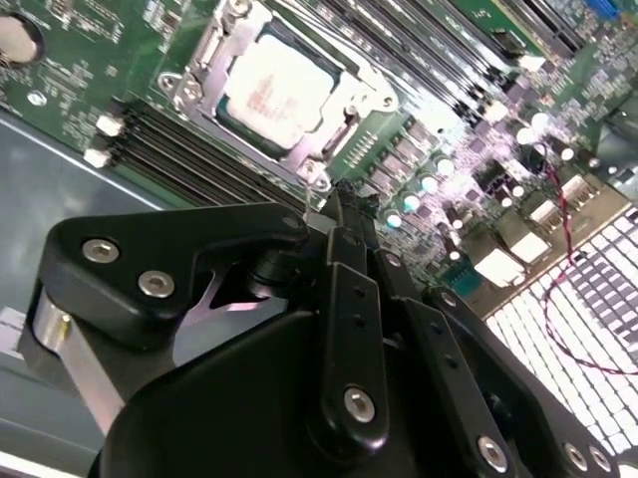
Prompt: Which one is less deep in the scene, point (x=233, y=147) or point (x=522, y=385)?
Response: Point (x=522, y=385).

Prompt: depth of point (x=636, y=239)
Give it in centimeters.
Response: 17.8 centimeters.

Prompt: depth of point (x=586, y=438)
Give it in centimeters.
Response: 8.3 centimeters.

